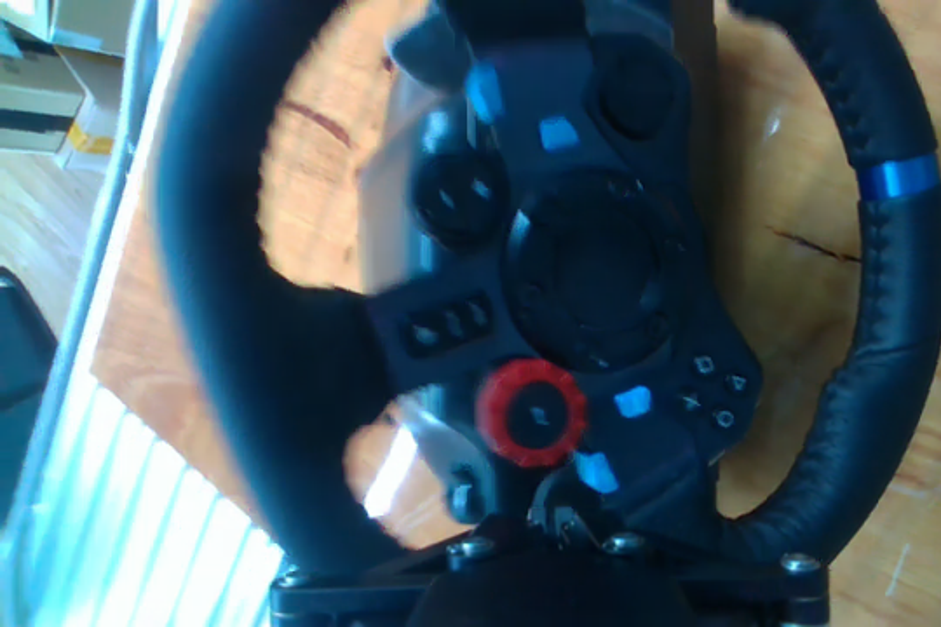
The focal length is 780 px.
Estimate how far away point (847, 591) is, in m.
0.40
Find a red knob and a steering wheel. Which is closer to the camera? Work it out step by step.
Red knob: pixel (532, 406), depth ≈ 25.6 cm
Steering wheel: pixel (307, 354), depth ≈ 22.4 cm
Comparison: 22.4 < 25.6
Answer: steering wheel
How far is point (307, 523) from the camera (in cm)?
22.6
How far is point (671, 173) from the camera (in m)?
0.28
